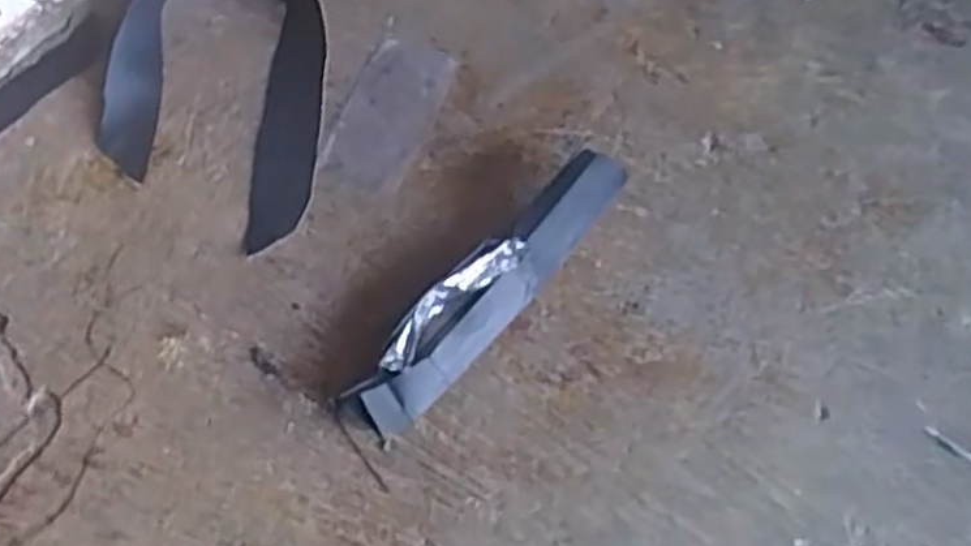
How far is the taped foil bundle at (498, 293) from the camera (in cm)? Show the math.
Opposite edges: (610, 158), (364, 416)
Physical span ≈ 18.0 cm
Apparent span = sqrt((610 - 364)^2 + (416 - 158)^2) = 356 px
Focal length ≈ 950 px
Distance = focal length * physical span / apparent span = 950 * 18.0 / 356 = 48.0 cm
